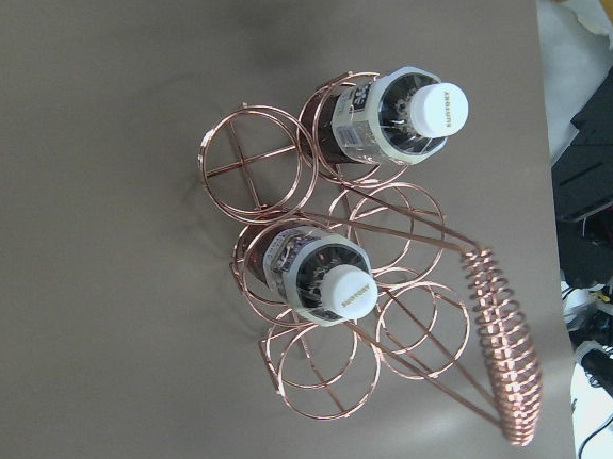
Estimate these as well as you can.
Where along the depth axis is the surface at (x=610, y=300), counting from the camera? Estimated at 0.642 meters.
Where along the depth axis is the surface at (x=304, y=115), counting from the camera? Estimated at 0.467 meters.
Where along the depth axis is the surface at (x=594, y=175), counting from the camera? Estimated at 0.566 meters.
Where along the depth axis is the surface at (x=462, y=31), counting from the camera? Estimated at 0.505 meters.
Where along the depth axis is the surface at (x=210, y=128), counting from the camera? Estimated at 0.461 meters.
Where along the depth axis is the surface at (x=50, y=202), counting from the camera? Estimated at 0.439 meters.
